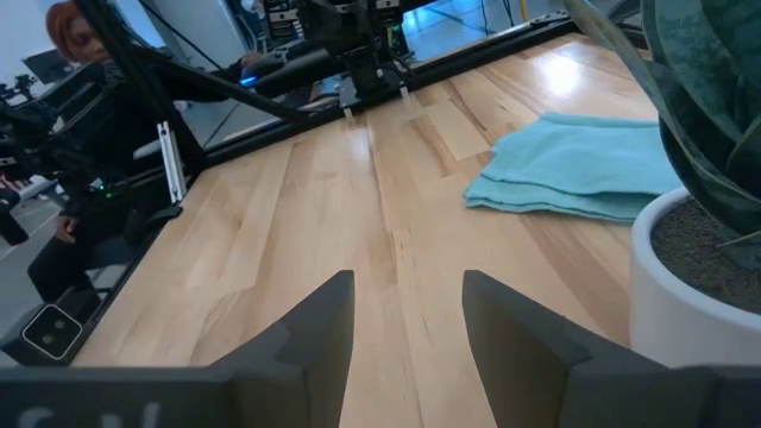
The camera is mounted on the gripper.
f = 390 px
(1) Right or left: which way to slide the gripper toward the light blue cloth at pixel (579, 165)?
Solution: Compared with the jaws, the light blue cloth is off to the right.
(2) Please report the distance between the lens and the light blue cloth. I need it in centimetres.
Solution: Looking through the camera, the light blue cloth is about 33.4 cm away.
